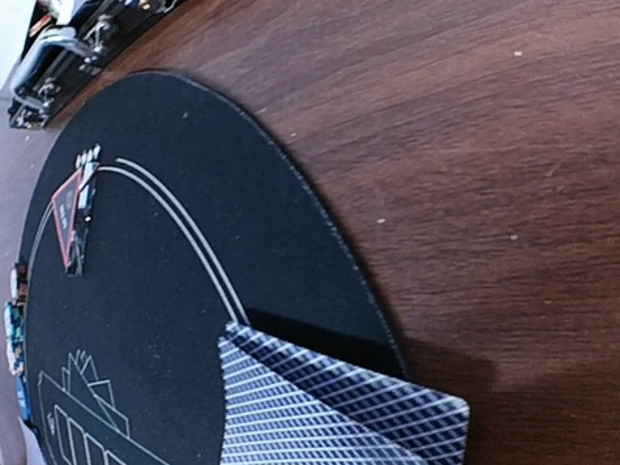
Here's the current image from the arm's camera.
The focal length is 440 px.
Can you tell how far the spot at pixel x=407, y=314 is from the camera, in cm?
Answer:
~11.0 cm
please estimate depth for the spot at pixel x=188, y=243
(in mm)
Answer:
~171 mm
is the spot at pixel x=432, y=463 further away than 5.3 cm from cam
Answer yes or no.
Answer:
yes
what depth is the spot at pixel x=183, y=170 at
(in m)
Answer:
~0.177 m
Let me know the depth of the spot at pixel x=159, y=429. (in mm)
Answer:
~185 mm
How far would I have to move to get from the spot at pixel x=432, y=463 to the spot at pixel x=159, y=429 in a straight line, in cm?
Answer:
~14.1 cm
